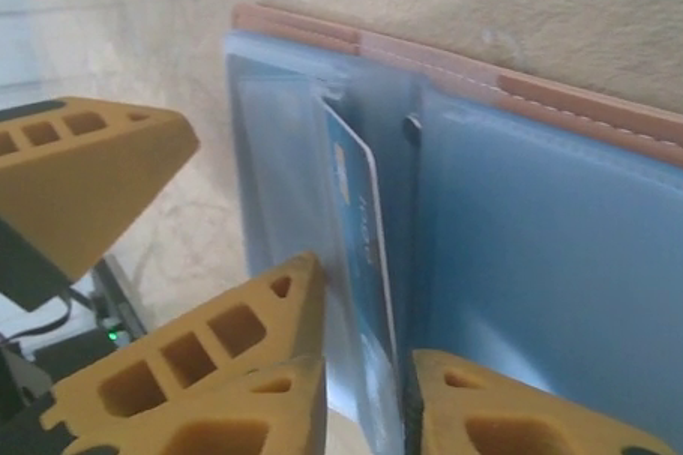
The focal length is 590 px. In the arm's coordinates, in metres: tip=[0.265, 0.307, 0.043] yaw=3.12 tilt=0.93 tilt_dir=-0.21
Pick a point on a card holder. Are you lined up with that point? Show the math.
Card holder: pixel (614, 278)
Going straight down, the gripper lands at: (491, 319)
Gap right in the image ≈ 0.022 m
Gap up in the image ≈ 0.018 m
Image right, in the arm's axes = (cos(yaw), sin(yaw)) = (cos(3.12), sin(3.12)) = (-1.000, 0.022)
Image up, in the arm's axes = (-sin(yaw), cos(yaw)) = (-0.022, -1.000)
Move = gap right · image right + gap up · image up = 0.022 · (-1.000, 0.022) + 0.018 · (-0.022, -1.000) = (-0.022, -0.018) m
Target = tip + move = (0.265, 0.307) + (-0.022, -0.018) = (0.243, 0.289) m
Length of the move = √((-0.022)² + (-0.018)²) = 0.028 m
Lined up (within 0.02 m)? 0.028 ≥ 0.02, so no
